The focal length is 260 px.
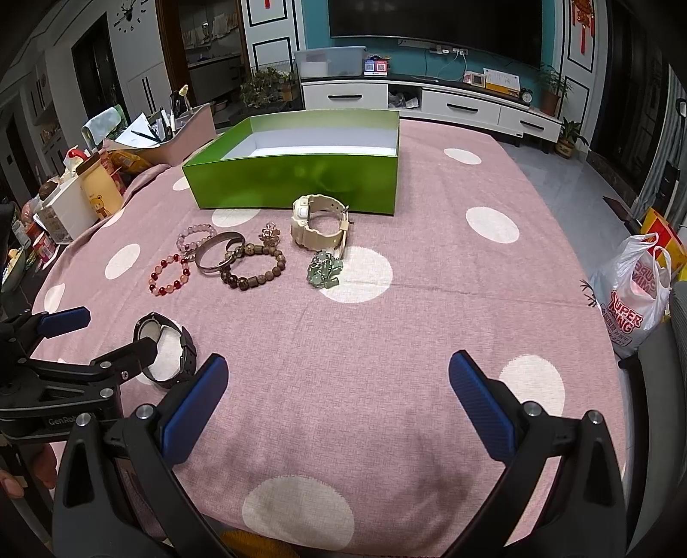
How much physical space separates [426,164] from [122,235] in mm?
520

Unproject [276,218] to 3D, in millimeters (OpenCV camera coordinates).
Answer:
(-76, -72, 306)

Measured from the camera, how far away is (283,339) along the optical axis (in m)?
0.20

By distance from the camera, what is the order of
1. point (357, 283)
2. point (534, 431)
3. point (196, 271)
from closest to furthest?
point (534, 431) < point (357, 283) < point (196, 271)

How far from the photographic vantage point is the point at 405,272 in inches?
9.44

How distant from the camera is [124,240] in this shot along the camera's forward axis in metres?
0.32

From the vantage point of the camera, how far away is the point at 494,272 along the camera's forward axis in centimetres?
23.2

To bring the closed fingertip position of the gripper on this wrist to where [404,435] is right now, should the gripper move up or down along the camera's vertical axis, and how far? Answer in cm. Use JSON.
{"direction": "down", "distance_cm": 6.8}

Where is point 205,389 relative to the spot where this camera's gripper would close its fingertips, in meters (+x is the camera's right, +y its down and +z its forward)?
(-0.052, 0.006, -0.044)

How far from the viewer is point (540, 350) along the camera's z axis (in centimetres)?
17.3

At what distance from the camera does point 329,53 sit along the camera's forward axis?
4.269 ft

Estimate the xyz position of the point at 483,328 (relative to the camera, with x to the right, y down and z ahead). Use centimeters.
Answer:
(12.0, 4.1, 19.6)

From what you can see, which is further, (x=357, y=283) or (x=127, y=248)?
(x=127, y=248)

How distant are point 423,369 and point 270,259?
0.18 m

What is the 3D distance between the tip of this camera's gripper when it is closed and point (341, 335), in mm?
74

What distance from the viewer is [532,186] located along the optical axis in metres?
0.34

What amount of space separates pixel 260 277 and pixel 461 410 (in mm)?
203

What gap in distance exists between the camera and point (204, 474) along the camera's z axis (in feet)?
0.43

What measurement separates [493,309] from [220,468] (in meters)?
0.25

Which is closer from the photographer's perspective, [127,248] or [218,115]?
[127,248]

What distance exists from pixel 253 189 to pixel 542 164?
2086 mm

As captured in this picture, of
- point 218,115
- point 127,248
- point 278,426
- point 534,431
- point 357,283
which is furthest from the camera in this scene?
point 218,115

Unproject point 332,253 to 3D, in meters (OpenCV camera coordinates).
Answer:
(-0.007, -0.024, 0.257)

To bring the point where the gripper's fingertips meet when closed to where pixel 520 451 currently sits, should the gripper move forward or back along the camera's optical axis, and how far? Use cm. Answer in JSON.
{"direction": "back", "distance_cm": 8.2}

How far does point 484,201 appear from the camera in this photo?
311 millimetres

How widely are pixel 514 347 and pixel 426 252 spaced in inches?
4.97

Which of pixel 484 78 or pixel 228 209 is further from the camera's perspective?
pixel 484 78
